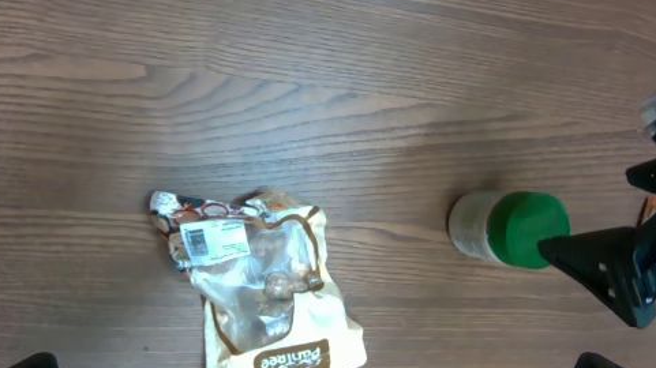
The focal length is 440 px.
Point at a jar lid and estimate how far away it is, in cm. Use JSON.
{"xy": [528, 218], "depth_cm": 36.2}
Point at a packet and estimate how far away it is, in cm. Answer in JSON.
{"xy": [282, 337], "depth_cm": 37.0}
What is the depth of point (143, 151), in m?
0.37
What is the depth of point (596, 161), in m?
0.48
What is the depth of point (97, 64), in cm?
35.4
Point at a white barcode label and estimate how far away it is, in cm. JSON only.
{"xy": [216, 239], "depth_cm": 34.7}
